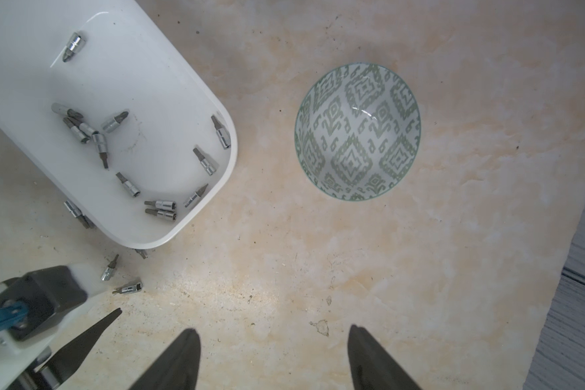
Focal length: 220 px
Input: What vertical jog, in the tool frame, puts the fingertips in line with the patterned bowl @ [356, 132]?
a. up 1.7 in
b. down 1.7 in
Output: a. up 1.7 in
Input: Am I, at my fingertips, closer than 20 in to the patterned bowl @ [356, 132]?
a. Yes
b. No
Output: a. Yes
